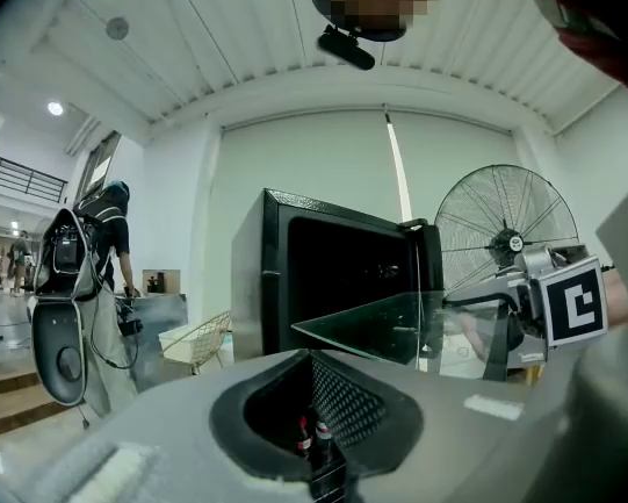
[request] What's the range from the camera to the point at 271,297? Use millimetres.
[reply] The depth is 192 mm.
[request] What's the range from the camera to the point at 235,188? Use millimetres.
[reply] The depth is 1471 mm.
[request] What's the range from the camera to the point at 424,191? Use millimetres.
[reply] The depth is 1324 mm.
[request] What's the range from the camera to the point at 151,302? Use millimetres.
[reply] The depth is 820 mm.
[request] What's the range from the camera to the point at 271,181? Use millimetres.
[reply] The depth is 1451 mm.
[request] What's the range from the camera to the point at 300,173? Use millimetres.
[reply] The depth is 1440 mm.
